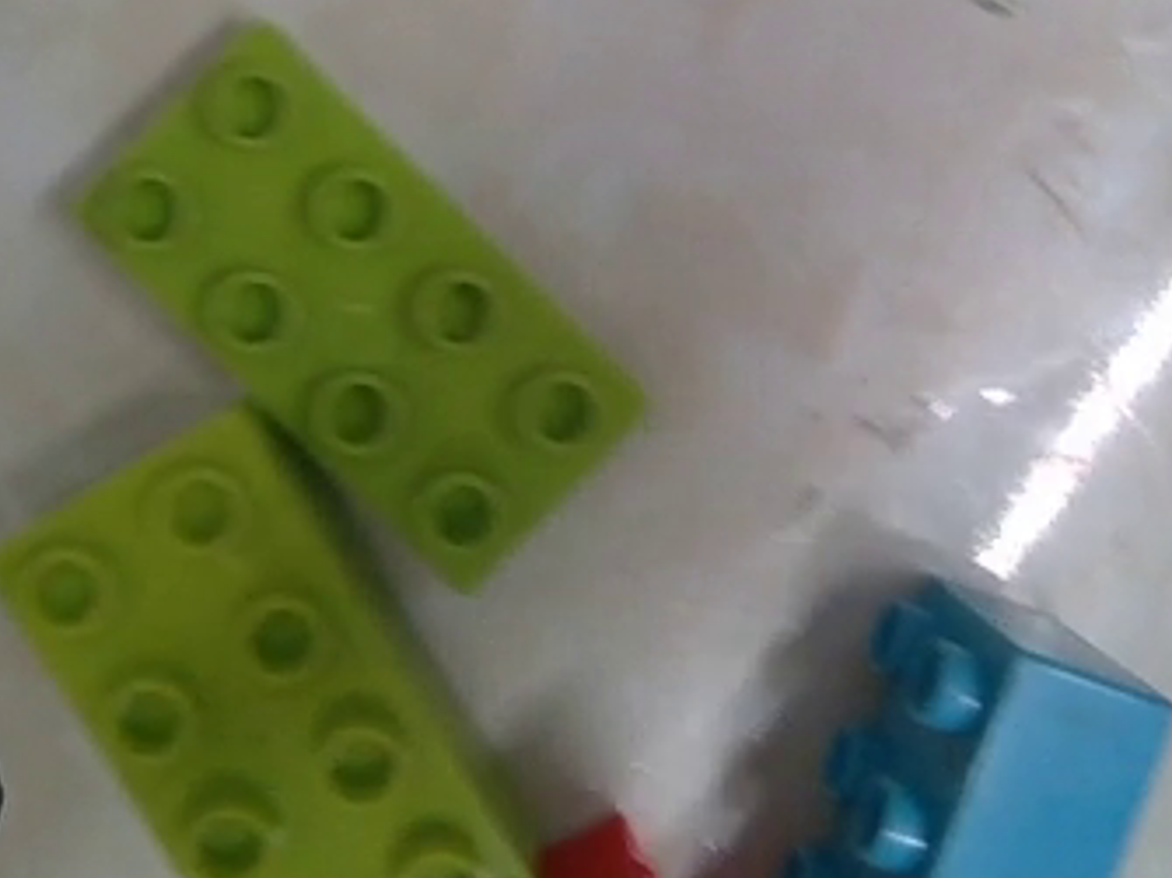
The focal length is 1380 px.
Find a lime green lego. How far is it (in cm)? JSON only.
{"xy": [274, 722], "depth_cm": 14.8}
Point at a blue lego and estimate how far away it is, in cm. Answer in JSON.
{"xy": [988, 792], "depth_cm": 14.3}
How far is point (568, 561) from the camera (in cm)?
16.9
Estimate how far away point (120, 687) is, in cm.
14.3
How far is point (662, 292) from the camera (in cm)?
16.9
